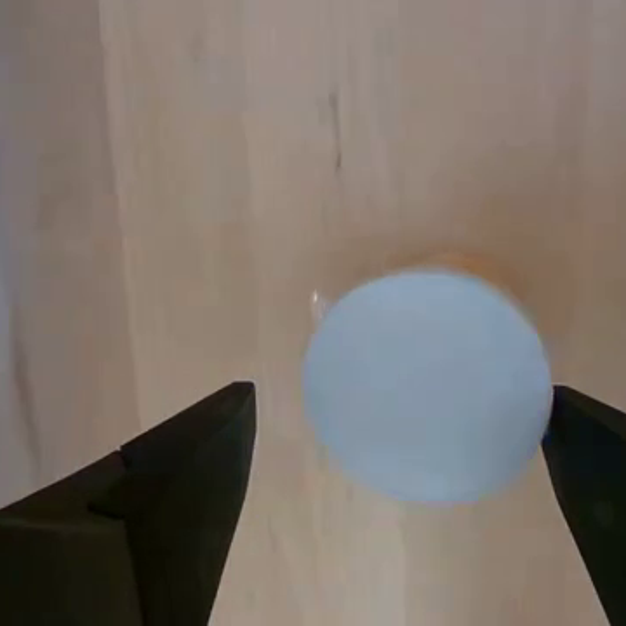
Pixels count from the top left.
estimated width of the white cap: 42 millimetres
